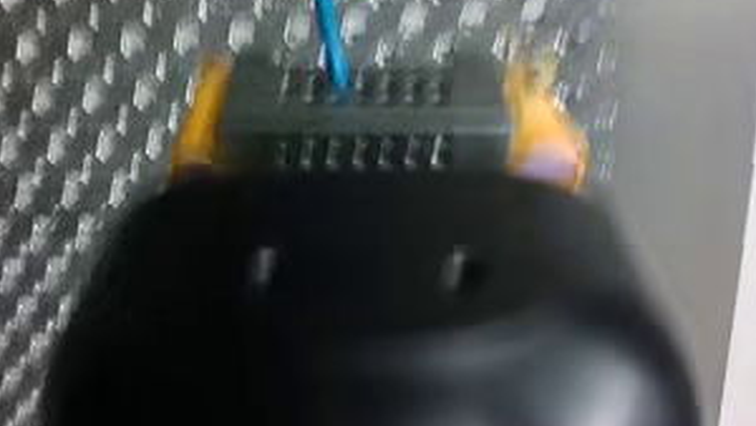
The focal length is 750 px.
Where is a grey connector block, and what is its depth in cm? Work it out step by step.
Pixel: (419, 119)
Opposite edges: (223, 113), (507, 113)
Size in pixels = 507 - 223 = 284 px
True size ≈ 4.6 cm
Depth = focal length × true size / size in pixels = 750 × 4.6 / 284 = 12.1 cm
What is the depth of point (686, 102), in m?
0.254
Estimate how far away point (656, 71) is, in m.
0.252
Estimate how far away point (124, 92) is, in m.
0.279
